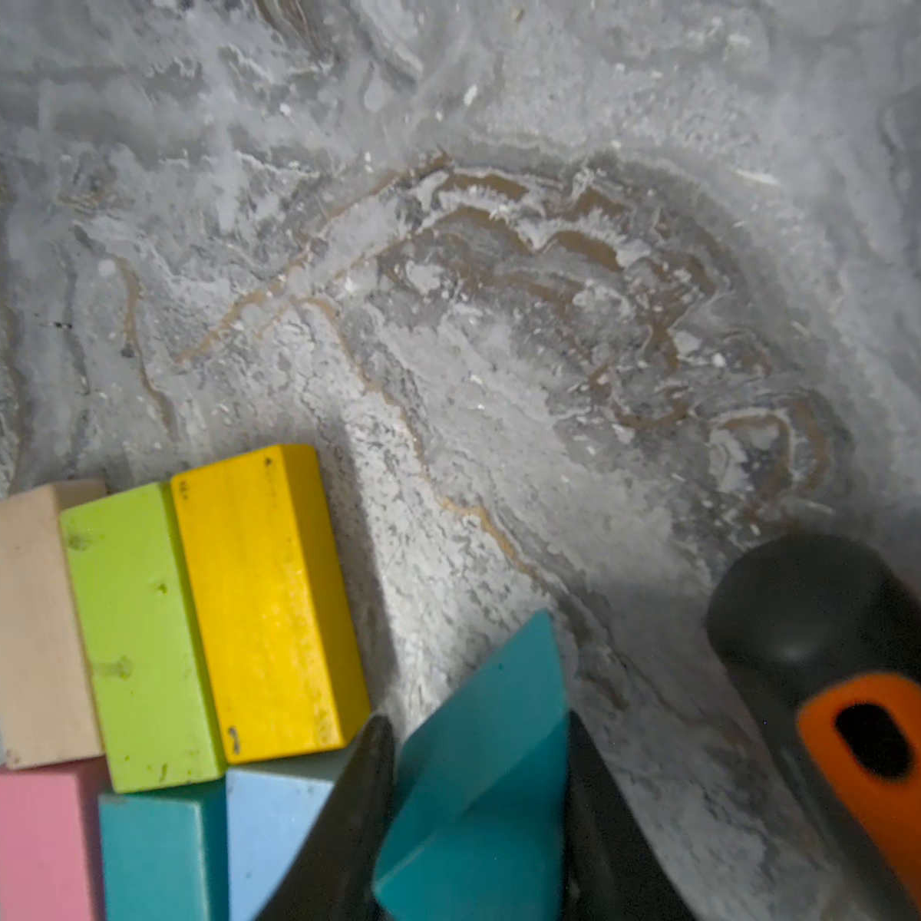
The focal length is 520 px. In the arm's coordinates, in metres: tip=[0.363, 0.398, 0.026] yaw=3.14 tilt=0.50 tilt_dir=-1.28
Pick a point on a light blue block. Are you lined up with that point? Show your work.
Light blue block: pixel (272, 830)
Spot straight below the gripper: (478, 743)
Error right in the picture ≈ -0.043 m
Error up in the picture ≈ -0.022 m
Picture right, in the arm's axes = (cos(yaw), sin(yaw)) = (cos(3.14), sin(3.14)) = (-1.000, 0.002)
Picture up, in the arm's axes = (-sin(yaw), cos(yaw)) = (-0.002, -1.000)
Move = error right · picture right + error up · picture up = -0.043 · (-1.000, 0.002) + (-0.022) · (-0.002, -1.000) = (0.043, 0.022) m
Target = tip + move = (0.363, 0.398) + (0.043, 0.022) = (0.406, 0.420) m
Distance to move = √(0.043² + 0.022²) = 0.048 m
Lined up (within 0.02 m)? 0.048 ≥ 0.02, so no
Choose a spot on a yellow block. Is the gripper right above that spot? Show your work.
Yellow block: pixel (265, 607)
Spot straight below the gripper: (478, 743)
Error right in the picture ≈ -0.045 m
Error up in the picture ≈ 0.021 m
Picture right, in the arm's axes = (cos(yaw), sin(yaw)) = (cos(3.14), sin(3.14)) = (-1.000, 0.002)
Picture up, in the arm's axes = (-sin(yaw), cos(yaw)) = (-0.002, -1.000)
Move = error right · picture right + error up · picture up = -0.045 · (-1.000, 0.002) + 0.021 · (-0.002, -1.000) = (0.045, -0.021) m
Target = tip + move = (0.363, 0.398) + (0.045, -0.021) = (0.408, 0.377) m
Distance to move = √(0.045² + (-0.021)²) = 0.050 m
Lined up (within 0.02 m)? 0.050 ≥ 0.02, so no
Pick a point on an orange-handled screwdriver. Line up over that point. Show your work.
Orange-handled screwdriver: pixel (917, 766)
Spot straight below the gripper: (478, 743)
Error right in the picture ≈ 0.060 m
Error up in the picture ≈ 0.013 m, ignoring height (the point only appears below the landing spot because of the viewpoint)
Picture right, in the arm's axes = (cos(yaw), sin(yaw)) = (cos(3.14), sin(3.14)) = (-1.000, 0.002)
Picture up, in the arm's axes = (-sin(yaw), cos(yaw)) = (-0.002, -1.000)
Move = error right · picture right + error up · picture up = 0.060 · (-1.000, 0.002) + 0.013 · (-0.002, -1.000) = (-0.060, -0.013) m
Target = tip + move = (0.363, 0.398) + (-0.060, -0.013) = (0.303, 0.385) m
Distance to move = √((-0.060)² + (-0.013)²) = 0.061 m
Already lined up (within 0.02 m)? 0.061 ≥ 0.02, so no
